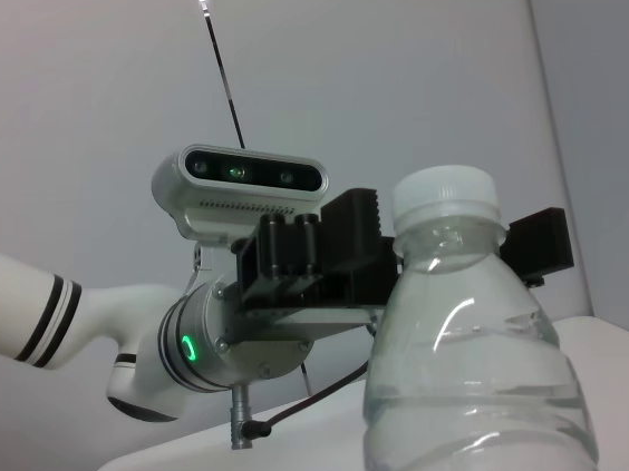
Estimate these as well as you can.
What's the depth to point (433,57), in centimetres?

roughly 75.8 centimetres

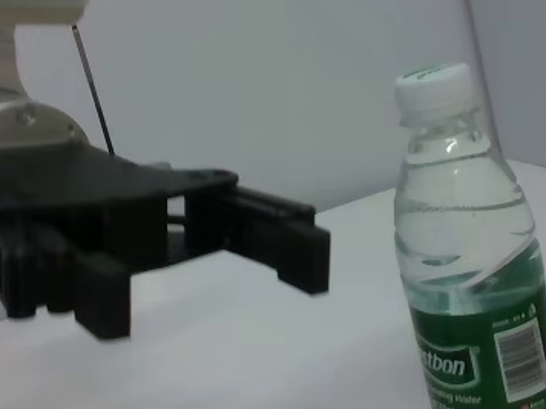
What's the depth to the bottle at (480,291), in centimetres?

roughly 37.4 centimetres

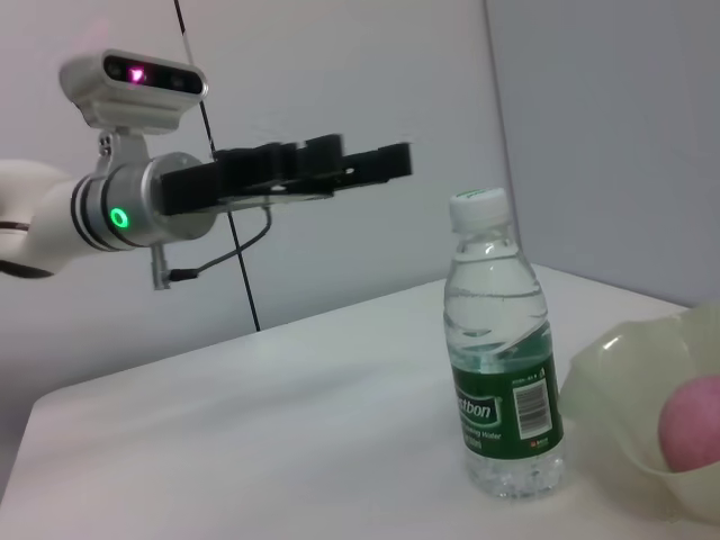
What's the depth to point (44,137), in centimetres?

roughly 71.6 centimetres

